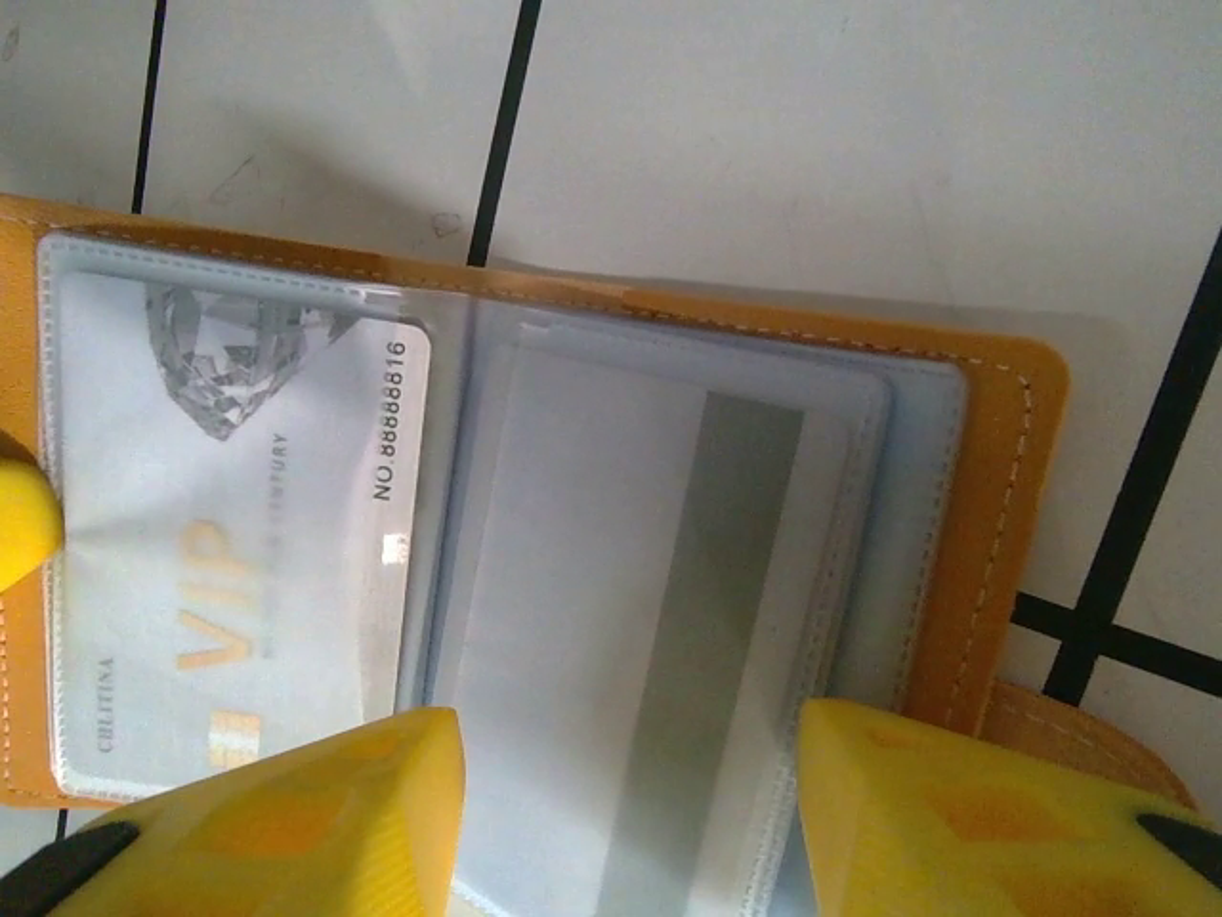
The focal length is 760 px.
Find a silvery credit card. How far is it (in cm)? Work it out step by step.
Location: (231, 415)
Endpoints: (65, 517), (411, 517)
Size in pixels = 411 - 65 = 346 px
Real size ~ 5.6 cm
Distance from the camera = focal length * real size / size in pixels = 760 * 5.6 / 346 = 12.3 cm
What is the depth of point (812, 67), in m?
0.100
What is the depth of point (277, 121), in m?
0.148
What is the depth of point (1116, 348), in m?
0.086
